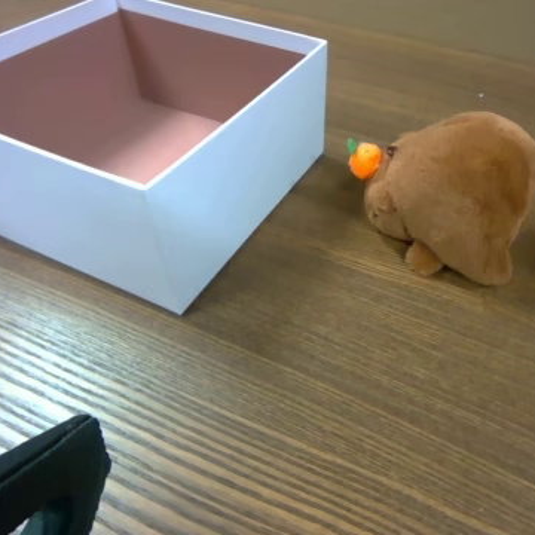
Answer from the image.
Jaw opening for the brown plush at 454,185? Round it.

9cm.

